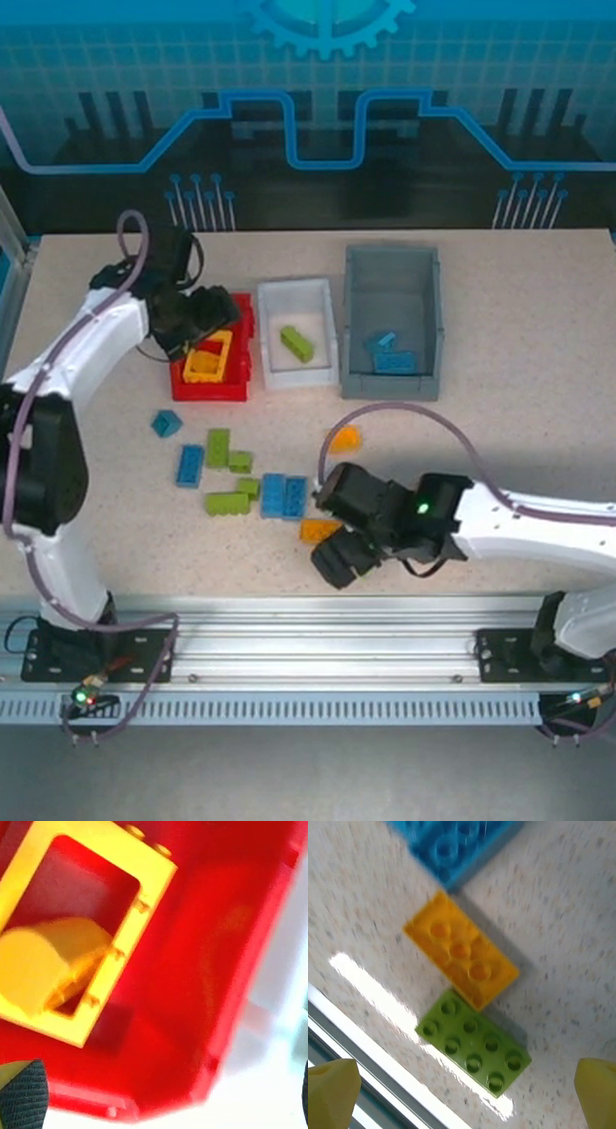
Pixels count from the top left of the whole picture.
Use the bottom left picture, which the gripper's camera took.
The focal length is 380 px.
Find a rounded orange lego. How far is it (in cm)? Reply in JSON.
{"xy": [44, 966], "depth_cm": 15.1}
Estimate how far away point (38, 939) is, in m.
0.15
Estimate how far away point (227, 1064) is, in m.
0.20
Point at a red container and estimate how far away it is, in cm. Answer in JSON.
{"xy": [238, 857], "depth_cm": 17.8}
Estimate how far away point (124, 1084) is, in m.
0.18
